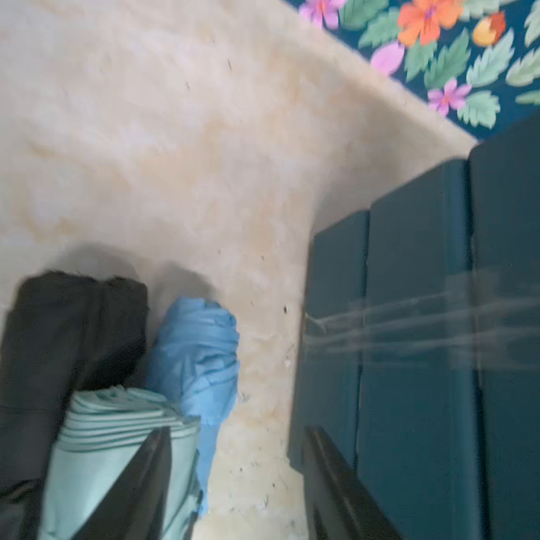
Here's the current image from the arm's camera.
Looking at this image, is the gripper to the left of the black umbrella at column 68, row 345?
1: No 2: Yes
-> 1
Pretend the robot grabs the blue umbrella at column 198, row 356 and brings it to the black umbrella at column 68, row 345. Does the gripper carry it left or right in the frame?
1: left 2: right
-> 1
Looking from the mint-green umbrella at column 113, row 444 in the image, is the black umbrella at column 68, row 345 up or down?
1: down 2: up
-> 2
